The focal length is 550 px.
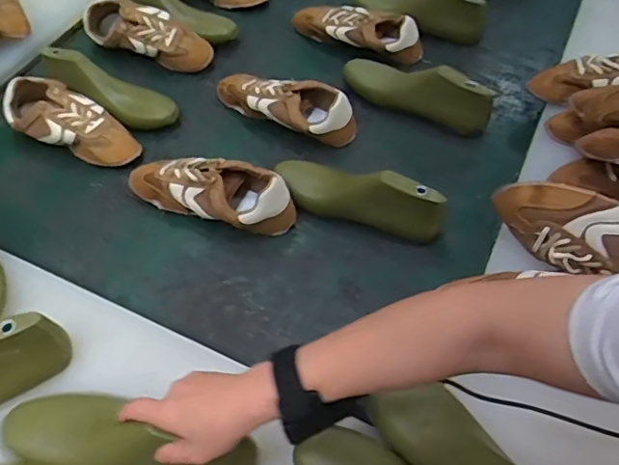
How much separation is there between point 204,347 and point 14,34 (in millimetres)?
677

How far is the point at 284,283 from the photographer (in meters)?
0.705

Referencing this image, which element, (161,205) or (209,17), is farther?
(209,17)

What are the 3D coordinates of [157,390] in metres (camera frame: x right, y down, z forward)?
(-0.178, 0.185, 0.641)

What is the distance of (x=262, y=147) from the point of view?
0.878m

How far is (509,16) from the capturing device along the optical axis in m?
1.016

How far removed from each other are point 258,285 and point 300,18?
60.3cm

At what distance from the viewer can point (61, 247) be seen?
2.463 ft

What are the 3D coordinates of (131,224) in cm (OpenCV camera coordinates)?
(-25.4, -1.2, 78.1)

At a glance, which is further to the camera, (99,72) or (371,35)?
(371,35)

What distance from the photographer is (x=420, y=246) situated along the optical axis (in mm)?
750

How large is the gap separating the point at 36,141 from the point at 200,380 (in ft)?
1.916

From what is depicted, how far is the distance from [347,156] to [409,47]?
0.269 metres

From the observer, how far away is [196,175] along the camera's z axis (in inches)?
29.41

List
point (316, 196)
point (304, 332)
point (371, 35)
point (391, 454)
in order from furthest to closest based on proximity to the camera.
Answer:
point (371, 35) → point (316, 196) → point (304, 332) → point (391, 454)

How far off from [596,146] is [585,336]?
42.2 cm

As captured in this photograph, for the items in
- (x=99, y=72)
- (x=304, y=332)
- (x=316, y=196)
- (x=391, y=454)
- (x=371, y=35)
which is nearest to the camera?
(x=391, y=454)

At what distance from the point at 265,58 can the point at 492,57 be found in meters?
0.420

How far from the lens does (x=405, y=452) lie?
52.3cm

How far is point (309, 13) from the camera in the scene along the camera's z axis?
41.39 inches

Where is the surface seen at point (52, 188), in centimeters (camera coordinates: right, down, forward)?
(-37.8, -6.4, 80.5)

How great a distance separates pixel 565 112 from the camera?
31.69 inches

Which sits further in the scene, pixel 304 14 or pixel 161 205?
pixel 304 14
